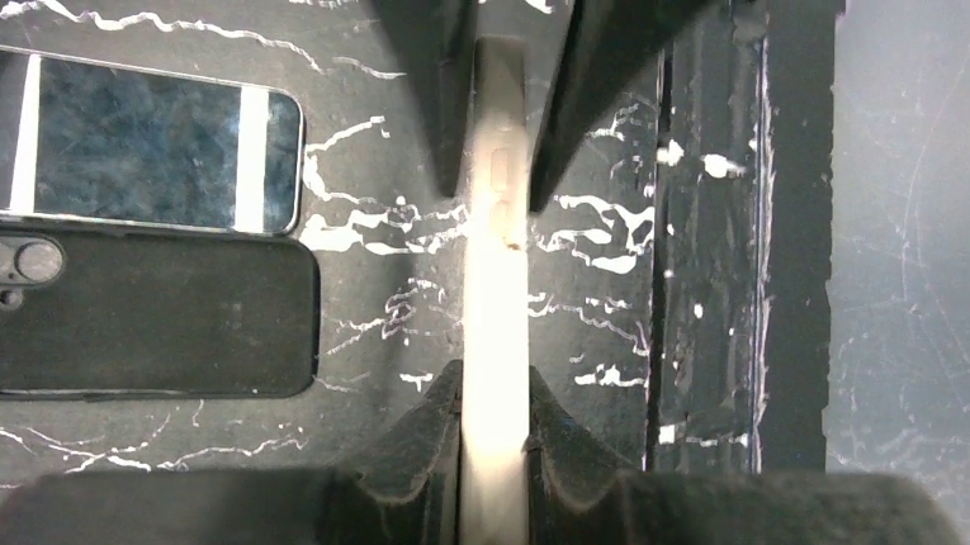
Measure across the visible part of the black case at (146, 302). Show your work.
True size ~ 7.4 cm
Opposite edges: (146, 231), (146, 396)
Size in the image = 396 - 231 = 165 px
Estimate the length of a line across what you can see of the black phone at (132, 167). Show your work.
True size ~ 7.0 cm
Opposite edges: (128, 223), (141, 72)
Size in the image = sqrt((141 - 128)**2 + (223 - 72)**2) = 152 px
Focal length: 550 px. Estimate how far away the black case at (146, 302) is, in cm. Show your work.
Depth = focal length * true size / size in the image = 550 * 7.4 / 165 = 24.7 cm
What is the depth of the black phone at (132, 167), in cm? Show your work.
Depth = focal length * true size / size in the image = 550 * 7.0 / 152 = 25.3 cm
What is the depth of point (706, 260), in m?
0.326
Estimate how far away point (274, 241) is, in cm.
25.8
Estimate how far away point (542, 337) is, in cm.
29.6
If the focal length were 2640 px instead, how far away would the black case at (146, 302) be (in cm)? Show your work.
Depth = focal length * true size / size in the image = 2640 * 7.4 / 165 = 118.4 cm
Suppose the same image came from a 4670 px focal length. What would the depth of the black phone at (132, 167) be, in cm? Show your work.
Depth = focal length * true size / size in the image = 4670 * 7.0 / 152 = 215.1 cm
